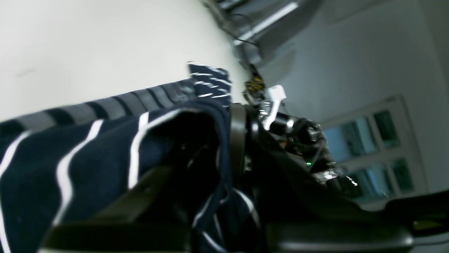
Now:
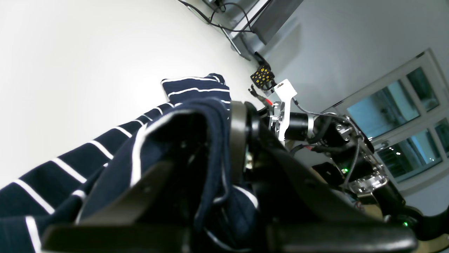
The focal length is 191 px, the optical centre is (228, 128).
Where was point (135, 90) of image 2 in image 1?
[170, 63]
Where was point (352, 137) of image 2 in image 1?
[318, 139]
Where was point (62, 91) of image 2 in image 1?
[131, 49]
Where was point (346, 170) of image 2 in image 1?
[309, 163]
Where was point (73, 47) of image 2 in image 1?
[136, 19]
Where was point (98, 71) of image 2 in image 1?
[149, 42]
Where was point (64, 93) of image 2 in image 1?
[132, 51]
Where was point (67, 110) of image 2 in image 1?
[134, 62]
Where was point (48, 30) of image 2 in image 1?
out of view
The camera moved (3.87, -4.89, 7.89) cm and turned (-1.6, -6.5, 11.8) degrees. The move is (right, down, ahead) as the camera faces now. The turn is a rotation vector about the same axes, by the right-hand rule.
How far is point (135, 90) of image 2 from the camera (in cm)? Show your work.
Same point in image 1: (170, 63)
Lens distortion: small
With the camera's turn undone = (170, 63) rotated by (1.6, 6.5, -11.8) degrees = (180, 70)
Shift in x = 180 - 135 = 45 px
Pixels from centre = 180 - 228 = -48 px
Depth = (focal length * move right - pixels from centre * move ahead) / shift = (191 * 3.87 - (-48) * 7.89) / 45 = (739.17 - (-378.72)) / 45 = 1117.89 / 45 = 24.8 cm
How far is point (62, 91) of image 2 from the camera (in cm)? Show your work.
Same point in image 1: (131, 49)
Lens distortion: small
With the camera's turn undone = (131, 49) rotated by (1.6, 6.5, -11.8) degrees = (142, 66)
Shift in x = 142 - 62 = 80 px
Pixels from centre = 142 - 228 = -86 px
Depth = (focal length * move right - pixels from centre * move ahead) / shift = (191 * 3.87 - (-86) * 7.89) / 80 = (739.17 - (-678.54)) / 80 = 1417.71 / 80 = 17.7 cm
